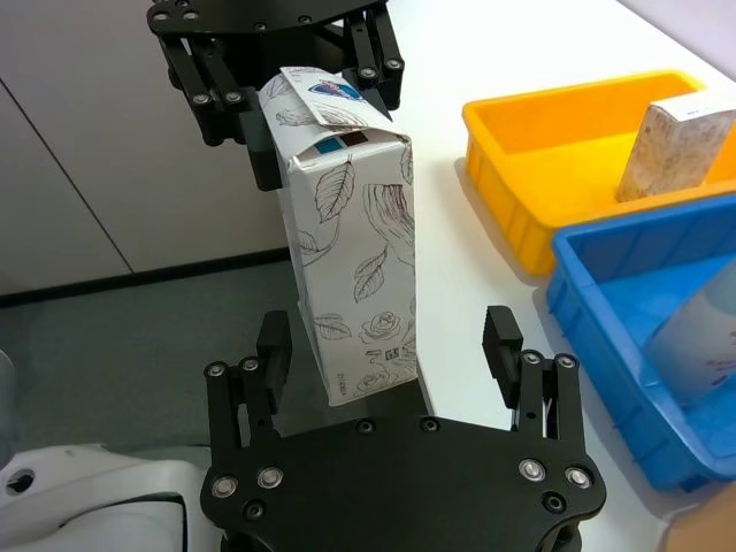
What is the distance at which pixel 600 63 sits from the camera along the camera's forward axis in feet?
2.012

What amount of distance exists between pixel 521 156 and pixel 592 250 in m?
0.187

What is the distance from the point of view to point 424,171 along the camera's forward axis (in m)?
0.513

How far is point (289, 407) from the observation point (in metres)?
1.153

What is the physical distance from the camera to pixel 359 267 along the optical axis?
5.35 inches

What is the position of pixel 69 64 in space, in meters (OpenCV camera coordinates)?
(-0.623, -0.433, 0.927)

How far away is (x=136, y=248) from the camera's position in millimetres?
1348

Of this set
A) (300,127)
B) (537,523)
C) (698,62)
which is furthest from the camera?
(698,62)

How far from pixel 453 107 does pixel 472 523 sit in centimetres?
56.3

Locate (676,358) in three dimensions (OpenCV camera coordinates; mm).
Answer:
(188, 52, 274)

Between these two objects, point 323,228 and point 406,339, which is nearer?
point 323,228

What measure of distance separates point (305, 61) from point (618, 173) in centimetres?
40.4

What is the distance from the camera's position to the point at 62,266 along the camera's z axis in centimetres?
135.0

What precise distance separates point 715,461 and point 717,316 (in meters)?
0.074

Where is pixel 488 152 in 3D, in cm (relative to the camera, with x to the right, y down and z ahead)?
(10.6, -10.9, 40.4)

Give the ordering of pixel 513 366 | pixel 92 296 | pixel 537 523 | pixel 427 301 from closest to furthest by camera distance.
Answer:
pixel 537 523
pixel 513 366
pixel 427 301
pixel 92 296

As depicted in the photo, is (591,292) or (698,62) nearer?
(591,292)

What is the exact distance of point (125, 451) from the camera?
1.121 metres

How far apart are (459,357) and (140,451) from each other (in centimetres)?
105.8

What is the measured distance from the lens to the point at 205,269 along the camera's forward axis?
1.460 m

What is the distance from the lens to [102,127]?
41.02 inches

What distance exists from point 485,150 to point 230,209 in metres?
1.028

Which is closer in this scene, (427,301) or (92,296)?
(427,301)
